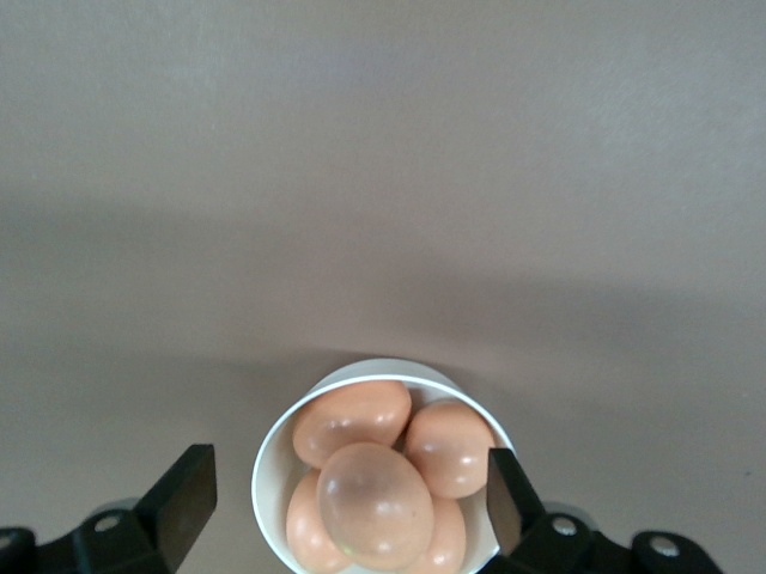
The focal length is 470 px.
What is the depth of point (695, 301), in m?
0.231
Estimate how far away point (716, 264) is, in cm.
22.7
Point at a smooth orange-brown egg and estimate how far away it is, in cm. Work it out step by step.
Location: (368, 411)
Edge pixels: (294, 439), (411, 402)
Span in the image = sqrt((411 - 294)**2 + (439 - 402)**2) = 123 px
Physical span ~ 5.7 cm
Depth = focal length * physical span / span in the image = 470 * 5.7 / 123 = 21.8 cm
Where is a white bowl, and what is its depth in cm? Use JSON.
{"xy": [278, 471], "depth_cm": 22.2}
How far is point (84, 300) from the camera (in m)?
0.229
